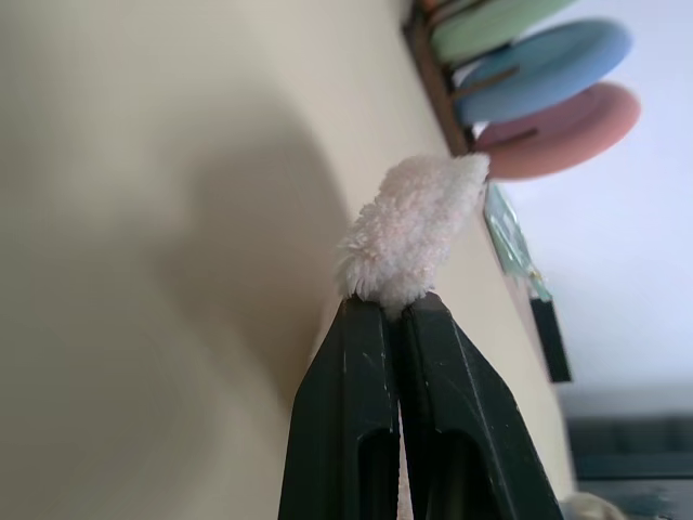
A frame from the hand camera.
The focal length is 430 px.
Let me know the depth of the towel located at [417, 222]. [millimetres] Approximately 87 mm.
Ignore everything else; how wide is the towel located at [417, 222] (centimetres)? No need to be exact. Approximately 2 cm.
